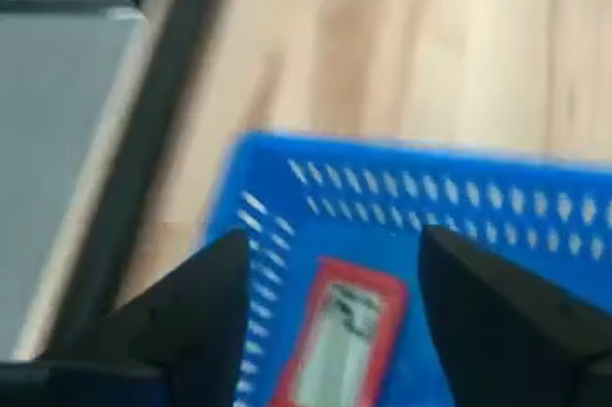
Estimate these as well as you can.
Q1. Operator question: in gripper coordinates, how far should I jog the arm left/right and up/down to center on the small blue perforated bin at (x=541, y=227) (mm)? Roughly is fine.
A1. 78 millimeters right / 34 millimeters down

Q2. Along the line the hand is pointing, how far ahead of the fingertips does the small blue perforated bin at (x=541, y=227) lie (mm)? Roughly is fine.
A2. 77 millimeters

